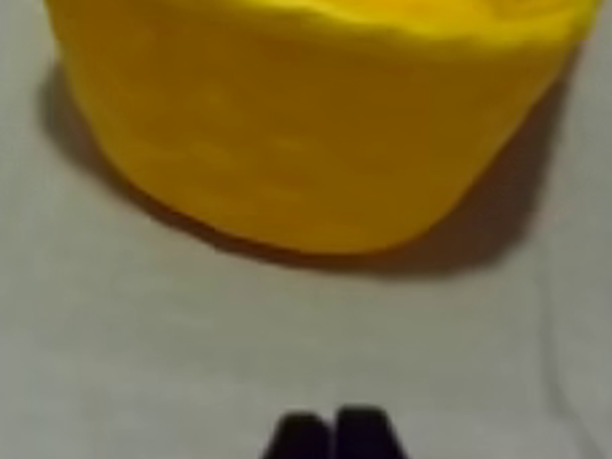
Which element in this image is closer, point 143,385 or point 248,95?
point 248,95

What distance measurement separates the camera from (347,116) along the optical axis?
11.24 inches

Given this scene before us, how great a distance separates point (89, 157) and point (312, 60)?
0.423 ft

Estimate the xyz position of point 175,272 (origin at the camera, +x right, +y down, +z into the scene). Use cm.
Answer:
(-4.2, 1.4, 33.8)

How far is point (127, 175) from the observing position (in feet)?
1.145

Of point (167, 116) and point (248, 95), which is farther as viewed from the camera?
point (167, 116)

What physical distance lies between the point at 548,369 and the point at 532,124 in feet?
0.397

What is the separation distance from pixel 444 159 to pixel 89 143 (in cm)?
13.8

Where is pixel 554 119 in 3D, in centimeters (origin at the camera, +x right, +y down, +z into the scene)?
(10.1, -4.5, 41.5)

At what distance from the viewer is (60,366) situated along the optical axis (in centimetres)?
30.9

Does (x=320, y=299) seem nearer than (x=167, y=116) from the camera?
No

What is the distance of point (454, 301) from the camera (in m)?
0.344

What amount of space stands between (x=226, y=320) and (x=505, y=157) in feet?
0.445

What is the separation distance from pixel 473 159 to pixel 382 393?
7.7 centimetres

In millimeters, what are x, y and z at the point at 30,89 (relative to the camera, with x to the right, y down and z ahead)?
(-107, -53, 392)

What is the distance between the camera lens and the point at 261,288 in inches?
13.34

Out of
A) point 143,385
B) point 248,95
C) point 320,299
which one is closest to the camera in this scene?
point 248,95

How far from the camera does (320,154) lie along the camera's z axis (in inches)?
11.84

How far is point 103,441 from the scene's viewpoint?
0.293 metres

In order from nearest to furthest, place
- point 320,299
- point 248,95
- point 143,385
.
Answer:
1. point 248,95
2. point 143,385
3. point 320,299

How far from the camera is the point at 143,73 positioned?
297 millimetres

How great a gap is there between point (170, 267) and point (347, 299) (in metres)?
0.059

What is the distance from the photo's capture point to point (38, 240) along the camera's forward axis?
0.342 metres
